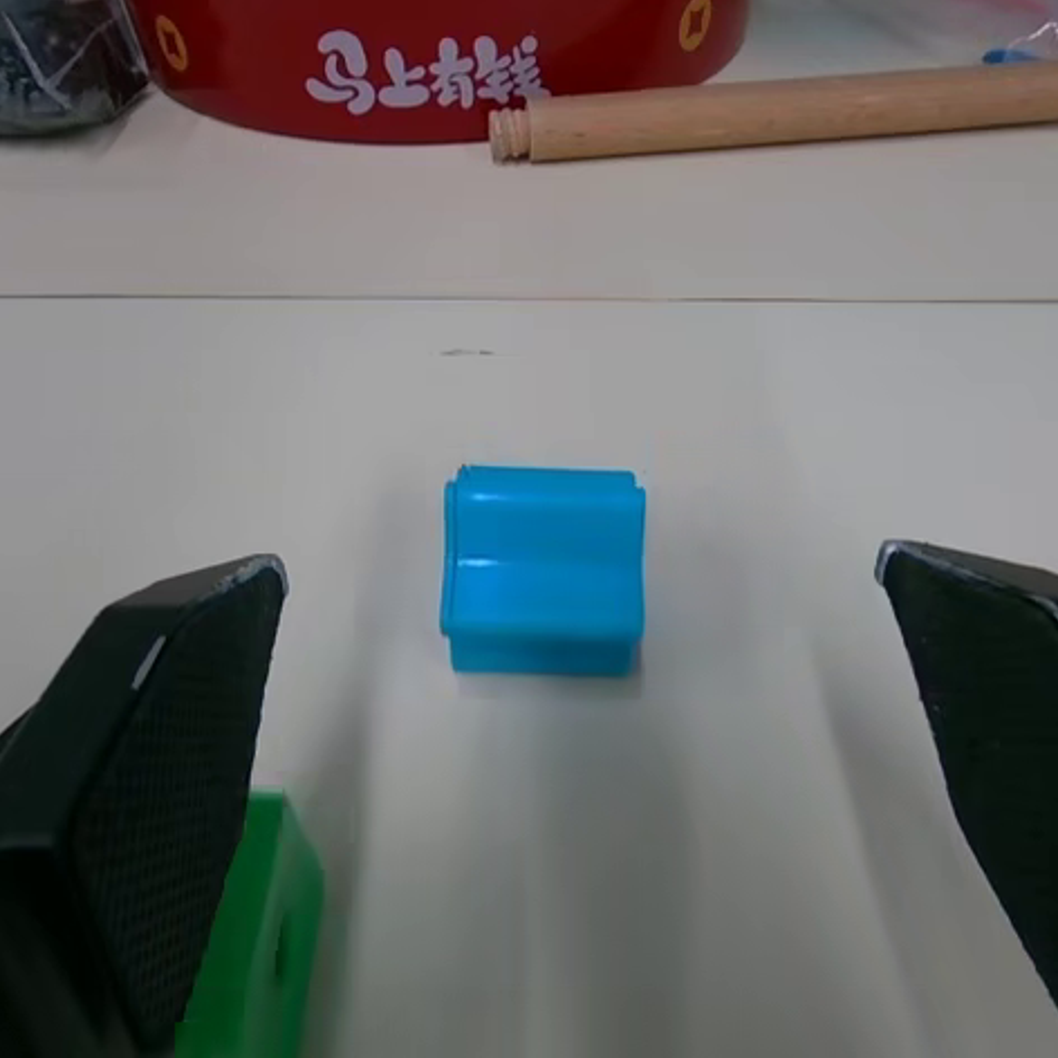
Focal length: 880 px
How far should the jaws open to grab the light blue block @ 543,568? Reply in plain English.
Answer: It's about 0.029 meters across.
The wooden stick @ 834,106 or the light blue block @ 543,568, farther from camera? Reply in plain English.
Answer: The wooden stick is deeper.
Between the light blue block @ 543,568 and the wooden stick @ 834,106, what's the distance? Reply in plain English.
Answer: About 0.185 meters apart.
